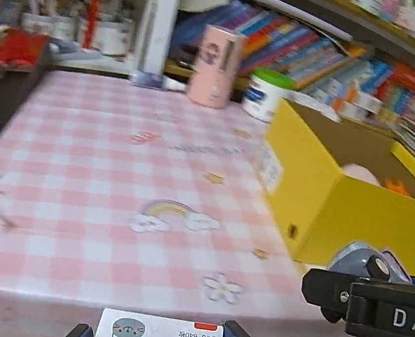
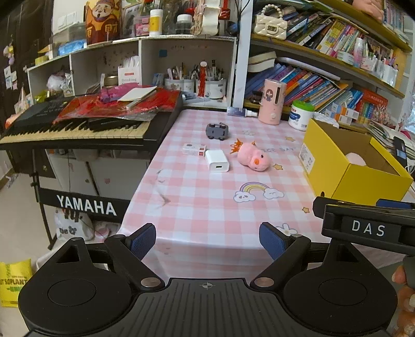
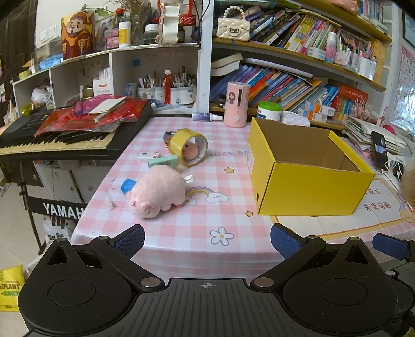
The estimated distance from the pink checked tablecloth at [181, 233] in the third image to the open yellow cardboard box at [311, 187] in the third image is 23.6 cm.
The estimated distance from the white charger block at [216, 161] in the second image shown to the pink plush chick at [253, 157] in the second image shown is 7.9 cm.
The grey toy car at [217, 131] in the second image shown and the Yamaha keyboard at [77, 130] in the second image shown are 46.1 cm apart.
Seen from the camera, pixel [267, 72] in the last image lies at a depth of 71.2 cm.
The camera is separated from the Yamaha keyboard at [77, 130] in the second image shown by 52.5 cm.
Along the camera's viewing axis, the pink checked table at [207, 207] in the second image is 32.8 cm out.
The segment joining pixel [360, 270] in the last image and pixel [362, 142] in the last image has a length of 83.5 cm.
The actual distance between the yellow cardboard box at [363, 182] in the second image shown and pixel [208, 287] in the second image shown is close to 36.1 cm.
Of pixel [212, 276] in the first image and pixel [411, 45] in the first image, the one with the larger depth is pixel [411, 45] in the first image.
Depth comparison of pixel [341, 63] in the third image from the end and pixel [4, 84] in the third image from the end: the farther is pixel [341, 63] in the third image from the end.
